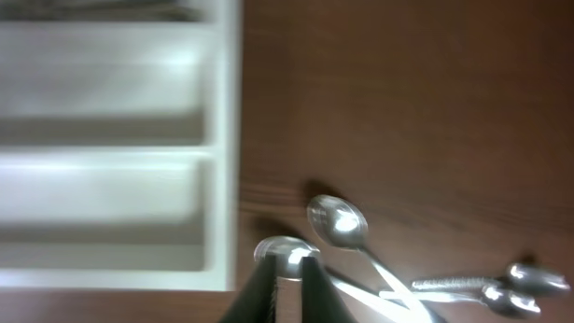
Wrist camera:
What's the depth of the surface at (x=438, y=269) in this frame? 0.298 m
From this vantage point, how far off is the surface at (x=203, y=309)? 0.294 m
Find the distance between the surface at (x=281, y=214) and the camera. 0.297 m
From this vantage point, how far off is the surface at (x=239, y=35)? 0.301 m
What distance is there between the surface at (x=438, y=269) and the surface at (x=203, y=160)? 0.251 m
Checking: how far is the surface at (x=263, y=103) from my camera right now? 0.300 m
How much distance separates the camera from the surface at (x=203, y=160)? 0.282 m
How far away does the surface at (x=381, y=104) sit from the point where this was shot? 0.301 m
